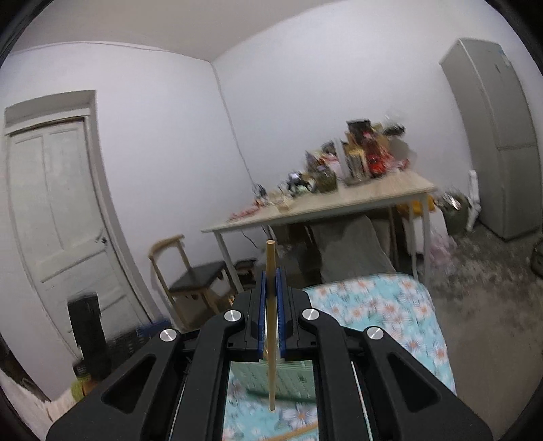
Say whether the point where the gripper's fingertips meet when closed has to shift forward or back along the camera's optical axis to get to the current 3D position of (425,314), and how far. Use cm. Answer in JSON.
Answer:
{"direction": "forward", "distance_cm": 23.1}

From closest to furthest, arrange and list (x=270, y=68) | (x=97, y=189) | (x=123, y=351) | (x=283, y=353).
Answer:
(x=283, y=353) → (x=123, y=351) → (x=97, y=189) → (x=270, y=68)

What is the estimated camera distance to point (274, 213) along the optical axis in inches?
39.52

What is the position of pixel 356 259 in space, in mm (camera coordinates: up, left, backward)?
(-238, -584, -1303)

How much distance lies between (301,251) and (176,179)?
46.41 inches

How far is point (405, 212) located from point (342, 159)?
73.3 cm

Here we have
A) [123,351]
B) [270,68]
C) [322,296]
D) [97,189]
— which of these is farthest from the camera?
[270,68]

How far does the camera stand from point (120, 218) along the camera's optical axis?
1.165m

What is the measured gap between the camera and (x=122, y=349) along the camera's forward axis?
16.5 cm

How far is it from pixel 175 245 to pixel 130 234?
396mm

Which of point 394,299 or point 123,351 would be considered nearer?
point 123,351

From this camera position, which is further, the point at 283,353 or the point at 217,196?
the point at 217,196

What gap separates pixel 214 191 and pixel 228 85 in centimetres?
145.4

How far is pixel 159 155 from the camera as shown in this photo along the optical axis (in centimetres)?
149.3

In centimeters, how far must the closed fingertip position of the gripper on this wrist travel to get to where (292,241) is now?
137.5

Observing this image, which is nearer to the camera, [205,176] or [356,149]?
[356,149]

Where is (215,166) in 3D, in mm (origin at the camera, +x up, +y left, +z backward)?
(595, 553, -2048)

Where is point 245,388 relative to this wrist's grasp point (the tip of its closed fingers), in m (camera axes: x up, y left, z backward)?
(-0.311, 0.050, -0.210)

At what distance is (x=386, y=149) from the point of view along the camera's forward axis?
1374 mm

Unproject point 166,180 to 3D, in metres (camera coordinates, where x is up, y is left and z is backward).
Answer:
(0.358, 0.839, -1.532)

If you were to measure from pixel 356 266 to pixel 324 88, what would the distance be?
1.705m

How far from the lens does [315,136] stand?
6.410 feet

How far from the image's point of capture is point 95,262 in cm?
114.6

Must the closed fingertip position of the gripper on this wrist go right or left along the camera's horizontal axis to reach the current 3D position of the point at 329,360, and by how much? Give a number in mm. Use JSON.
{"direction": "right", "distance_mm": 18}

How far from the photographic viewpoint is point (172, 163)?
160.1cm

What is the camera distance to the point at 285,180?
226.2cm

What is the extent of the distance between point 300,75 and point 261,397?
2.437 metres
